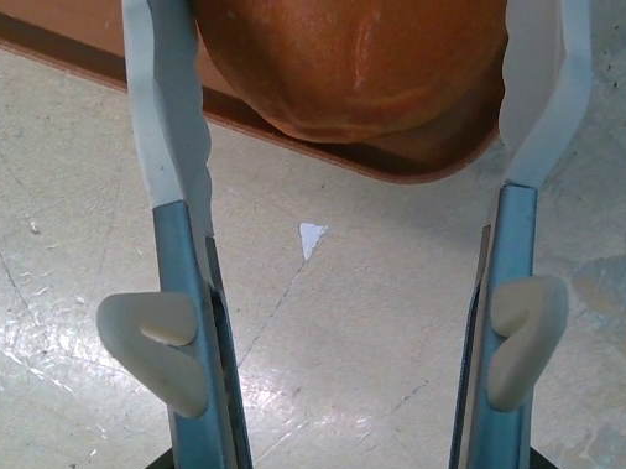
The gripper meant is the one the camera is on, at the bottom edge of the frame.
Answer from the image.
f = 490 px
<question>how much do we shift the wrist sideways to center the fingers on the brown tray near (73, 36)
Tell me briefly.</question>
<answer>8.9 cm to the left, approximately.</answer>
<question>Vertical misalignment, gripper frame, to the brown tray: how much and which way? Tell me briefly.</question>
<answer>Estimate: 7.5 cm up.</answer>
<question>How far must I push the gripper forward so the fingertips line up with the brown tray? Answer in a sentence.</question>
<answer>The brown tray is 10.3 cm ahead.</answer>
